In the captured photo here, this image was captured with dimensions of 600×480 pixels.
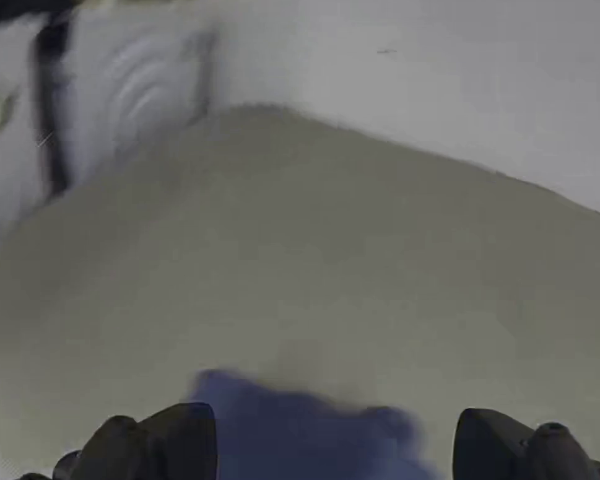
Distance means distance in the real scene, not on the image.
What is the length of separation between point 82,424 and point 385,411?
0.32 metres

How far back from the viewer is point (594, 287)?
54.5cm

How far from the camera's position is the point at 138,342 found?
14.59 inches

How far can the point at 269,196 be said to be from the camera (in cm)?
65.9

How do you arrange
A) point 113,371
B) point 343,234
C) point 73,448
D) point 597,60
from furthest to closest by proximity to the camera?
point 597,60 > point 343,234 > point 113,371 > point 73,448

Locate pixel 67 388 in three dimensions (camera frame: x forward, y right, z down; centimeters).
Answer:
(30.7, -25.7, 15.4)

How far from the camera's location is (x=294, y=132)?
0.99m

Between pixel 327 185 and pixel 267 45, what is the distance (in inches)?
28.16

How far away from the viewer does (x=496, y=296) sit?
0.49m

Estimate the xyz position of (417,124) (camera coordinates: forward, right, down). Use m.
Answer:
(1.092, 0.383, -0.393)

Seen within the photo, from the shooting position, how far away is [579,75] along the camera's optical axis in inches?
31.44

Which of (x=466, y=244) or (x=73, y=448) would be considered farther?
(x=466, y=244)

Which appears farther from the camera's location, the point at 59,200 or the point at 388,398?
the point at 59,200

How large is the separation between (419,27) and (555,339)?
96.5cm

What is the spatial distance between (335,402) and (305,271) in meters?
0.20

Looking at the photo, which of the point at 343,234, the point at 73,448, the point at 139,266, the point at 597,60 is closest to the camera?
the point at 73,448

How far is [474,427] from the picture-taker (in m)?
0.09

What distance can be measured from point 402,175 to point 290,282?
0.50m

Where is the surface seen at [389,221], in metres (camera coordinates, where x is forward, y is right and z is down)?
(0.640, 0.167, -0.036)

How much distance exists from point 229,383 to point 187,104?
41.04 inches

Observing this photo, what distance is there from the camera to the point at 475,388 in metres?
0.35

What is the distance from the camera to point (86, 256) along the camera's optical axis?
47.5 cm

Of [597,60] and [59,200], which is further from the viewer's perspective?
[597,60]
